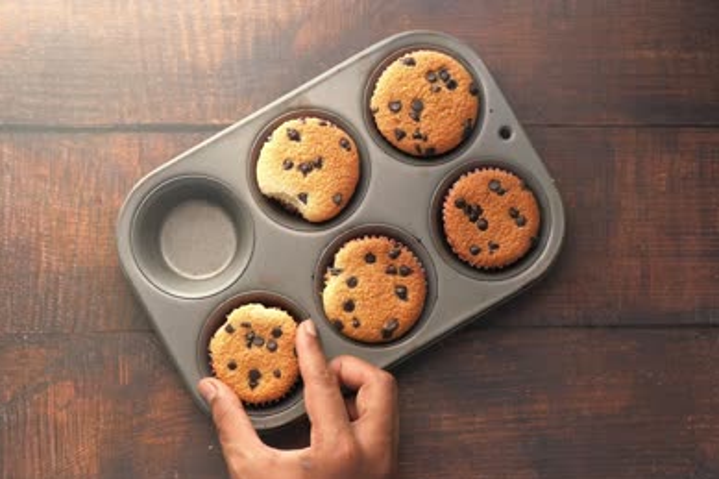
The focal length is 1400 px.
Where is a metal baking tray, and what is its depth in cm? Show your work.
Location: (287, 254)
Endpoints: (128, 276), (538, 158)
Apparent size = √((538 − 128)² + (276 − 158)²) = 427 px
True size ≈ 26.3 cm
Depth = focal length × true size / apparent size = 1400 × 26.3 / 427 = 86.2 cm
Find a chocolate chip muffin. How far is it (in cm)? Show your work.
Location: (426, 104)
Endpoints: (370, 106), (477, 98)
Apparent size = √((477 − 370)² + (106 − 98)²) = 107 px
True size ≈ 6.6 cm
Depth = focal length × true size / apparent size = 1400 × 6.6 / 107 = 86.4 cm
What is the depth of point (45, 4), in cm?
88.4
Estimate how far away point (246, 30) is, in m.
0.89
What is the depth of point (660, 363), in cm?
89.8
